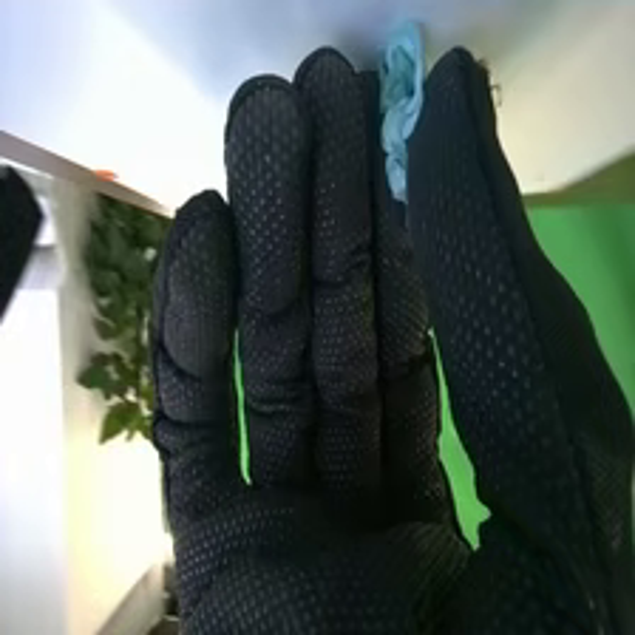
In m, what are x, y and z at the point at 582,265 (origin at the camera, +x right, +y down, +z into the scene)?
(0.829, -0.090, 1.003)

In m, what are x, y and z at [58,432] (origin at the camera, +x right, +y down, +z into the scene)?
(-1.984, 0.498, 2.398)

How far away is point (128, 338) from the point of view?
2553mm

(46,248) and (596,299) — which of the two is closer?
(596,299)

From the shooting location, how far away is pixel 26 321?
2374 mm

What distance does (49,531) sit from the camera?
2.43 metres

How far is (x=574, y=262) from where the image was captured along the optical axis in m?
1.00

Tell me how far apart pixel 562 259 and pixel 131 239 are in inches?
107.66

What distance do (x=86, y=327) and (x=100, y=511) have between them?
899 millimetres

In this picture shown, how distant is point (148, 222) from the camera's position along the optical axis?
2.53 metres

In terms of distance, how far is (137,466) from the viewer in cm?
294.0

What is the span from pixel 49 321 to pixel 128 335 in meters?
0.53

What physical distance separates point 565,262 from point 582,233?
7.3 centimetres

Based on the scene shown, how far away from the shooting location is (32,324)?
7.793 feet

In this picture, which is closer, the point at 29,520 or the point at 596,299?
the point at 596,299

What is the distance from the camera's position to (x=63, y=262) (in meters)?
2.29

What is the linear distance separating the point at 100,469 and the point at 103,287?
2.860ft

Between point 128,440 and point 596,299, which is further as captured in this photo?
point 128,440

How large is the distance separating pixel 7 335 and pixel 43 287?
373 mm

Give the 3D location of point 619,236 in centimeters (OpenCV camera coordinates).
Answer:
(94.2, -13.9, 100.1)

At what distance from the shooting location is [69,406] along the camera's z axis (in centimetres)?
241.4
